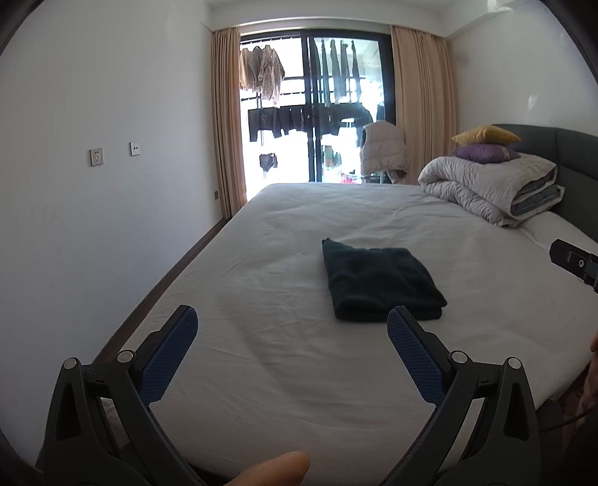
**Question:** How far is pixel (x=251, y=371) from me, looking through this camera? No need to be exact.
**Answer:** roughly 29 centimetres

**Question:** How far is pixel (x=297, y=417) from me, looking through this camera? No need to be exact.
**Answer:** roughly 23 centimetres

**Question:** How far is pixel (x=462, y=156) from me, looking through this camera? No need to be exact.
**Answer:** roughly 115 centimetres

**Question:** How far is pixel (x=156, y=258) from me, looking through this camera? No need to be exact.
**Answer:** roughly 140 centimetres

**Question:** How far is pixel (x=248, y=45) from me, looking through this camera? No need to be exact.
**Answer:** roughly 238 centimetres

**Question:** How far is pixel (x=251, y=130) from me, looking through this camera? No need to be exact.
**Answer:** roughly 347 centimetres

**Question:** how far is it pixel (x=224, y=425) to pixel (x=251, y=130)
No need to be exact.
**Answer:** roughly 391 centimetres

